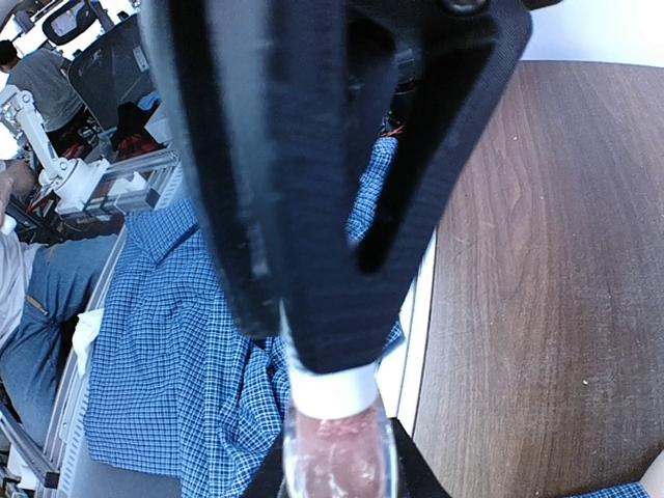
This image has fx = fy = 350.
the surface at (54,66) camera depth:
1.618 m
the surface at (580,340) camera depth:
0.266 m
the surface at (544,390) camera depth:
0.258 m
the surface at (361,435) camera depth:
0.057 m
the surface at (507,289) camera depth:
0.319 m
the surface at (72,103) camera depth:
1.800 m
